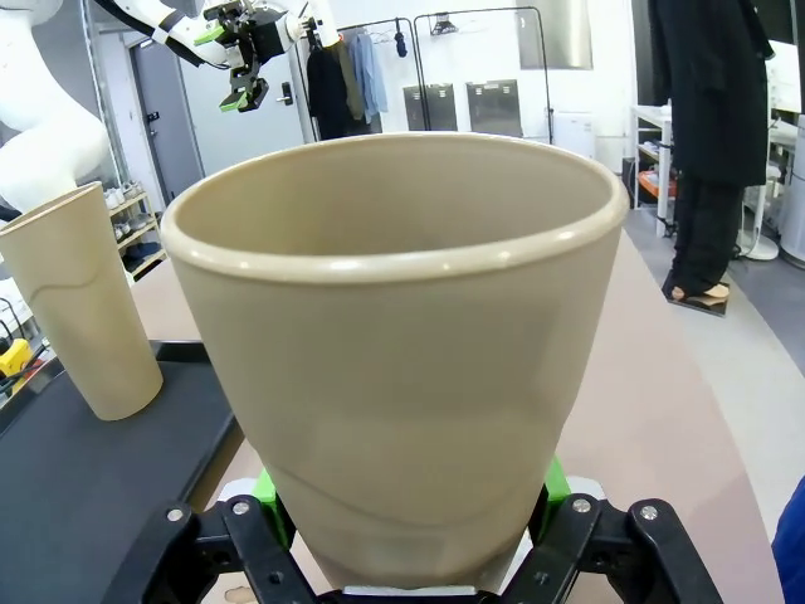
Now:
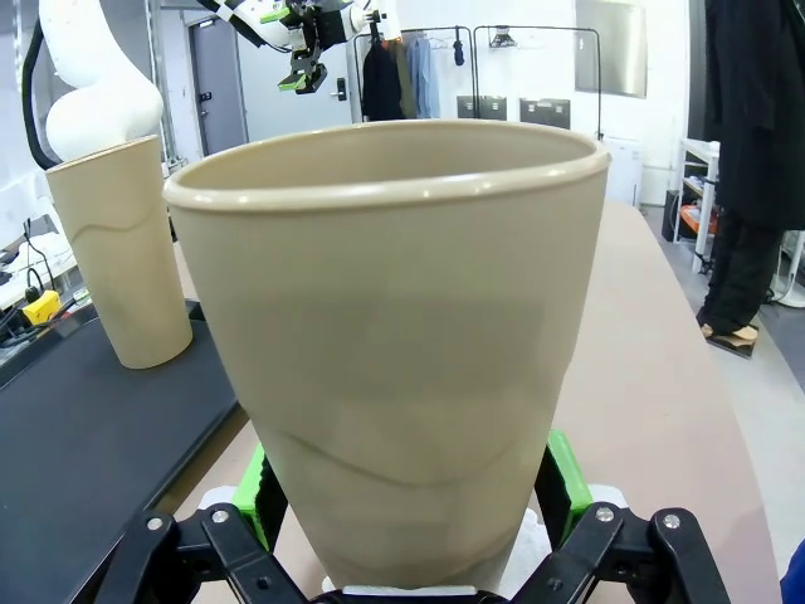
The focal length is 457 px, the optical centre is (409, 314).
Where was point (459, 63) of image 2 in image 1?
[402, 55]
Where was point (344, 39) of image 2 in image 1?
[281, 51]
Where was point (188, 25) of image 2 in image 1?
[128, 47]
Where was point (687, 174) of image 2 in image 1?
[641, 140]
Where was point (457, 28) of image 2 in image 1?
[397, 20]
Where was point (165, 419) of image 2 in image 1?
[148, 470]
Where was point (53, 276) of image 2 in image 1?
[20, 322]
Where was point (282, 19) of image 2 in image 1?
[217, 38]
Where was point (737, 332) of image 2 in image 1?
[709, 292]
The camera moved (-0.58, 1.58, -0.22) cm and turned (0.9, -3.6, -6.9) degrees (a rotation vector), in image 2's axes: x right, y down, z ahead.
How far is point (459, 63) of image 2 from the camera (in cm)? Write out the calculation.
In image 1: (402, 55)
Lens distortion: too large to triangulate
Depth ≈ 316.9 cm
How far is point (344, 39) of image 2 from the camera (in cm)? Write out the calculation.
In image 1: (281, 51)
Lens distortion: too large to triangulate
Depth ≈ 52.3 cm
